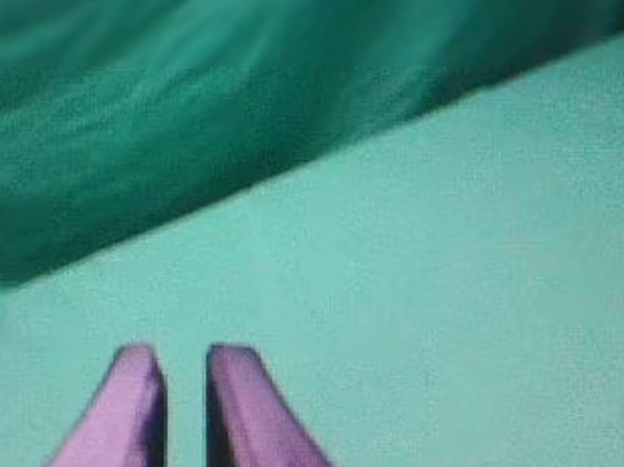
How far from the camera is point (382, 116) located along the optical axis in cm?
71.7

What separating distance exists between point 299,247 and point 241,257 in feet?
0.140

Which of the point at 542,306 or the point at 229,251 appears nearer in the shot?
the point at 542,306

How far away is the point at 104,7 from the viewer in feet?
2.069

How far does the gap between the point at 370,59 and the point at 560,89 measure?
0.130m

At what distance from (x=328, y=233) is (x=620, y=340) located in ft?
0.702

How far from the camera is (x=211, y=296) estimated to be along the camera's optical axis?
600mm

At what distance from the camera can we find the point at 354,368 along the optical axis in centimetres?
48.7

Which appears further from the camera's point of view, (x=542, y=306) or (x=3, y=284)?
(x=3, y=284)

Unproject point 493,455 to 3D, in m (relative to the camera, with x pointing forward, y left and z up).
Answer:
(0.406, -0.068, -0.084)

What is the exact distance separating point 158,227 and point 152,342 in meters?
0.158

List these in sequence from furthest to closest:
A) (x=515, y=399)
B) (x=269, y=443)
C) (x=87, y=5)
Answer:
1. (x=87, y=5)
2. (x=515, y=399)
3. (x=269, y=443)

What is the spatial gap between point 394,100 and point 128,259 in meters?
0.221

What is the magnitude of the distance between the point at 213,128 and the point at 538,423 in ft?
1.153

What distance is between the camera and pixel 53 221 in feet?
2.314

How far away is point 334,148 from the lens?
723 millimetres

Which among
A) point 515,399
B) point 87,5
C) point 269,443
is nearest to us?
point 269,443

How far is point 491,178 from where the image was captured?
0.587 meters

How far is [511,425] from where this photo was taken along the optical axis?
41.6cm

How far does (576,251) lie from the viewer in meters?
0.498

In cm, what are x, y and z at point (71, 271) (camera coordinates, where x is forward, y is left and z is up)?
(71.1, 17.4, -2.9)

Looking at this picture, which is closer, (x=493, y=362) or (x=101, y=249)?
(x=493, y=362)

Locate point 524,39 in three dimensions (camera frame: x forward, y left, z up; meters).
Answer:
(0.714, -0.148, 0.137)
